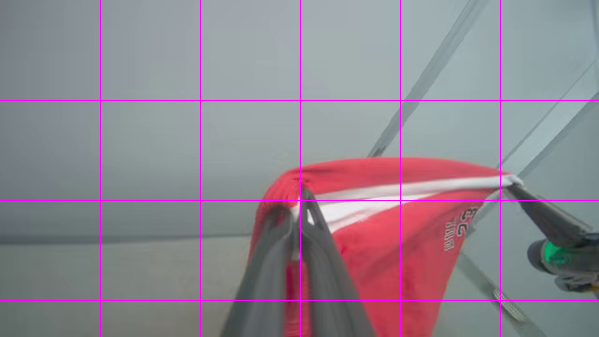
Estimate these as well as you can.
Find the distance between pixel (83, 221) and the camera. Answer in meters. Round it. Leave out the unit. 0.47
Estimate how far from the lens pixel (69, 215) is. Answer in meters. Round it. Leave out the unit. 0.45
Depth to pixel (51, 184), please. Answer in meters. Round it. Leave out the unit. 0.40
